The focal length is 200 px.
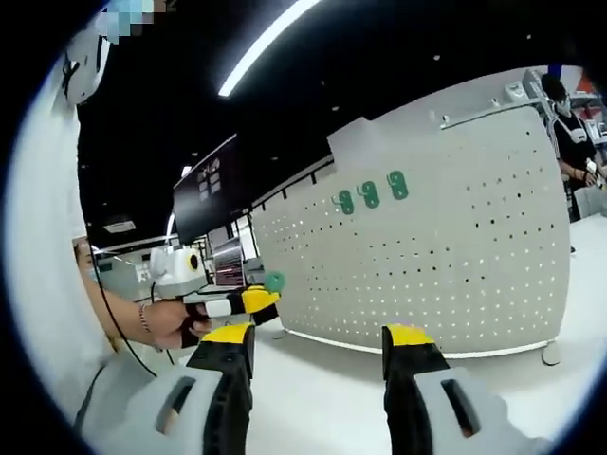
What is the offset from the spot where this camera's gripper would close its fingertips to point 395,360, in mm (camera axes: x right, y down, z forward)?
(21, -4, -64)

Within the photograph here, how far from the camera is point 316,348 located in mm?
445

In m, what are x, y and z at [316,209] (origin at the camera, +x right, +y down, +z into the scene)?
(0.003, -0.047, 0.410)

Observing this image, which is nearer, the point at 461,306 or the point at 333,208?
the point at 461,306

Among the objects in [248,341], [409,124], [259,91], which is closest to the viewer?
[248,341]

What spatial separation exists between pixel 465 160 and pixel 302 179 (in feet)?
13.64

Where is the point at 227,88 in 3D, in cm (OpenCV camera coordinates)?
(-85.1, -140.7, 143.9)

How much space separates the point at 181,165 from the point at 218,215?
297.0 centimetres

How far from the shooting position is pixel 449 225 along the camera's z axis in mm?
240

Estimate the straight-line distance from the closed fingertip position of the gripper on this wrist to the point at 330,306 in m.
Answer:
0.32

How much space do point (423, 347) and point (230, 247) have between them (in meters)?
0.96

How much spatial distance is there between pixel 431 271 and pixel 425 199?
0.11m

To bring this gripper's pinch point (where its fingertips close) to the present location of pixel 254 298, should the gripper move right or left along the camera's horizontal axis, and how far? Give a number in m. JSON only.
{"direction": "left", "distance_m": 0.087}

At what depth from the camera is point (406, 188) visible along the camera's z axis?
0.28m

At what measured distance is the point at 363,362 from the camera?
0.34m

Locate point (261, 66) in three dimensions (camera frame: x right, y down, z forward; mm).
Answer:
(-620, -1934, 1672)

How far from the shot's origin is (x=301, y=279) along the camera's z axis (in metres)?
0.48

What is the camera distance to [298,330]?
1.747 ft

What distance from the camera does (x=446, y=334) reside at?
25.3 centimetres

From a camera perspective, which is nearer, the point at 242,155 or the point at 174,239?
the point at 242,155

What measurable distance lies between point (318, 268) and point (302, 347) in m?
0.23

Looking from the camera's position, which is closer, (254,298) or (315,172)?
(254,298)

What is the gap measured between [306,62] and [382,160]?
2.36 meters

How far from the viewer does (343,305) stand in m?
0.40

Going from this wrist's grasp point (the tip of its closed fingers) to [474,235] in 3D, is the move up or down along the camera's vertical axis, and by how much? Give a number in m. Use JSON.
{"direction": "up", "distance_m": 0.052}

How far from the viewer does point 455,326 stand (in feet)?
0.79

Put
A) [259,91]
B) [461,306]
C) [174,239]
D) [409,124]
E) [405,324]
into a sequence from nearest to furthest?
1. [461,306]
2. [405,324]
3. [259,91]
4. [409,124]
5. [174,239]
